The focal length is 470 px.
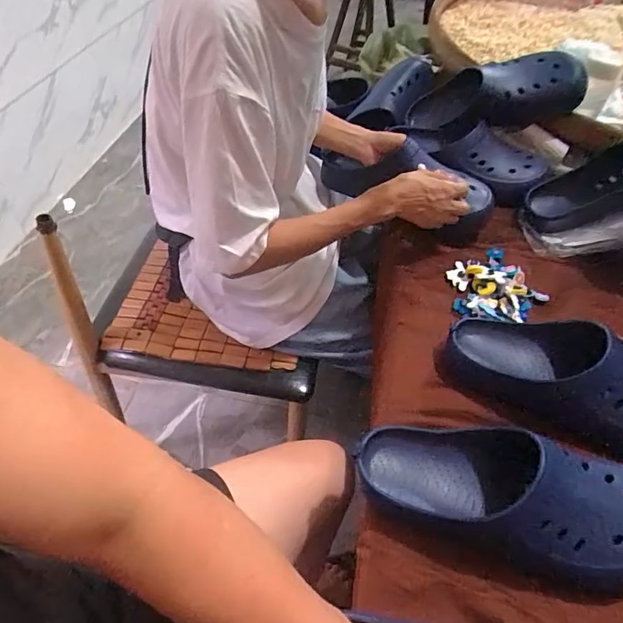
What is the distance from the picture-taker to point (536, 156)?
82.6cm

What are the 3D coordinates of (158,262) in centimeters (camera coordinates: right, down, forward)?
(-30.9, -9.9, 93.9)

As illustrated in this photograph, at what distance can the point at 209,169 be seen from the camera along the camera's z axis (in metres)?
0.538

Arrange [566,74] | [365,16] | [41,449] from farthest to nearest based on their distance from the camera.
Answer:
[365,16]
[566,74]
[41,449]

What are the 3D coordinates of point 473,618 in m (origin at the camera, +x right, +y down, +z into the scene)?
(0.143, 0.271, 0.410)

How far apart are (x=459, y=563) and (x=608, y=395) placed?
225 mm

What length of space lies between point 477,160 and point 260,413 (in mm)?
792

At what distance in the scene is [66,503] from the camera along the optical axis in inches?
9.45

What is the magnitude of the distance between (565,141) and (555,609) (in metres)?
0.720

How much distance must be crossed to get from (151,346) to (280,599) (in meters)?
0.588

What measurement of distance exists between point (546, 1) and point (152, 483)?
1655mm

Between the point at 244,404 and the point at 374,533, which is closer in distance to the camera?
the point at 374,533

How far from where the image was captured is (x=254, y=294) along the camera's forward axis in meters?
0.761

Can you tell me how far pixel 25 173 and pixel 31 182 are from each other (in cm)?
3.9

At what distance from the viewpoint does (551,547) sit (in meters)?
0.411

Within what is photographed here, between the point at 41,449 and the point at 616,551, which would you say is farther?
the point at 616,551

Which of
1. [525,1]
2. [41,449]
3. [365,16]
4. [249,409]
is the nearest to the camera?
[41,449]

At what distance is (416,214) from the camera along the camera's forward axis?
25.65 inches

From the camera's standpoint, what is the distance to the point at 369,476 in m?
0.451

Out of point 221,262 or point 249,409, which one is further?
point 249,409

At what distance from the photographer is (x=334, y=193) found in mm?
842

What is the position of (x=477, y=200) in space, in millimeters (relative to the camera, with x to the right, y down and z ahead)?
(250, -167, 702)

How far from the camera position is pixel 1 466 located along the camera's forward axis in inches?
8.51
